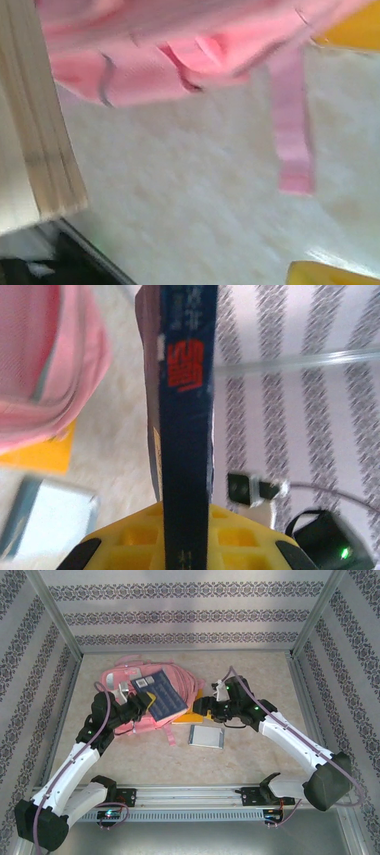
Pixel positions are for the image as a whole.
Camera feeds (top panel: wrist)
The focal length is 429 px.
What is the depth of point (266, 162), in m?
0.328
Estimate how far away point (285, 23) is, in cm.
24.5
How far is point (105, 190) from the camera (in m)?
0.508
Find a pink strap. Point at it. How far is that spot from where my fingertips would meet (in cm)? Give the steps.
Where the fingertips would meet: at (145, 283), depth ≈ 9.3 cm
Pink strap: at (288, 128), depth ≈ 31.2 cm
Forward = object depth - fingertip depth = 31.2 - 9.3 = 21.9 cm
Right of the fingertips ≈ 10.6 cm
Down from the fingertips ≈ -3.0 cm
Straight-line distance = √(forward² + right² + down²) = √(21.9² + 10.6² + (-3.0)²) = 24.5 cm
